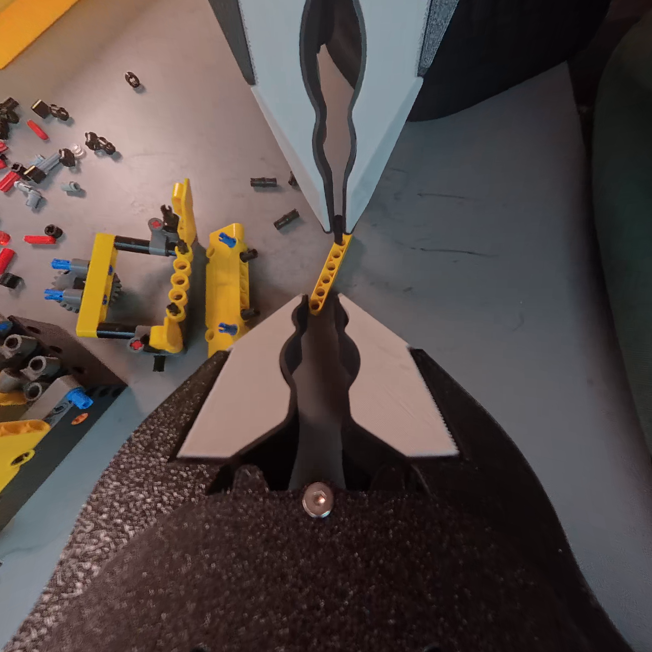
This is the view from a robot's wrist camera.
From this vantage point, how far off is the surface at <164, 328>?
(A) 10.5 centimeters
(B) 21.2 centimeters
A
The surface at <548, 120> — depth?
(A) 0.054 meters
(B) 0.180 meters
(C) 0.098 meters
B
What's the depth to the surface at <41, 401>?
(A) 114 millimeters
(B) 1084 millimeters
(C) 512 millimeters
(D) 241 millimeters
A
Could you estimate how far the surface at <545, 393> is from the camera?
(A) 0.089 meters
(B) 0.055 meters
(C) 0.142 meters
C
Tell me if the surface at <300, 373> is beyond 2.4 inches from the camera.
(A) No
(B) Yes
B
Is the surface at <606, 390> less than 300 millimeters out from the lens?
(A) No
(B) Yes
B
